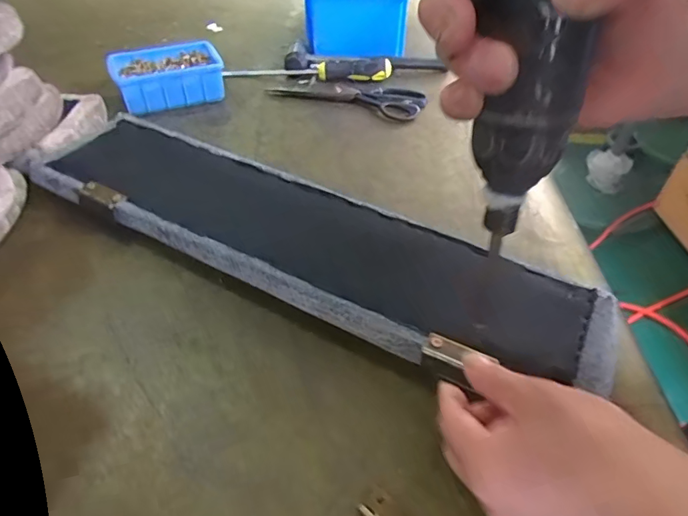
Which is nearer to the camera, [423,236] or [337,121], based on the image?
[423,236]

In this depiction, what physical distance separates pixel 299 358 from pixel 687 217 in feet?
5.114

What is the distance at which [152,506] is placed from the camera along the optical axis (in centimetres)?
29.1

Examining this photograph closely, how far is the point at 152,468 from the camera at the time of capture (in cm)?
30.9

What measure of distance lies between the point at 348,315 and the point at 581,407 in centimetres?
17.2

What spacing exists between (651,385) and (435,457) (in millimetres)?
172

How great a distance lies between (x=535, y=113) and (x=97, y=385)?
343mm

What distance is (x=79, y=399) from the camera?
344 millimetres

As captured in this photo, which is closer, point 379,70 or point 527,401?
point 527,401

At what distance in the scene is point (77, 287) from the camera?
0.420 meters

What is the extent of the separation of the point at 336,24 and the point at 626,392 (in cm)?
62.3

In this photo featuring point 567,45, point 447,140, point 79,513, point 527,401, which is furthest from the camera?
point 447,140

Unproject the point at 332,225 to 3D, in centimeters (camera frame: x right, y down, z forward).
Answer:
(-1.1, -3.0, 43.3)

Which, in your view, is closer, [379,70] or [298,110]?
[298,110]

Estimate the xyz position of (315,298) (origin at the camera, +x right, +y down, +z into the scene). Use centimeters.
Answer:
(-2.2, 3.2, 37.3)

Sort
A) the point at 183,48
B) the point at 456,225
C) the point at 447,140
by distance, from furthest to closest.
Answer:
the point at 183,48 > the point at 447,140 > the point at 456,225

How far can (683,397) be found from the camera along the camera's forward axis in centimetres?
122.5

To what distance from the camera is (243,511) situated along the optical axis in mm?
293

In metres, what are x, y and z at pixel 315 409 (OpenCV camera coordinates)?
(-0.020, 0.109, 0.341)

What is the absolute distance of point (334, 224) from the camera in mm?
434

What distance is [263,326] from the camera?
394mm

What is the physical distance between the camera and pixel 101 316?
1.296 feet

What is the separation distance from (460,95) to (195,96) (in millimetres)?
522
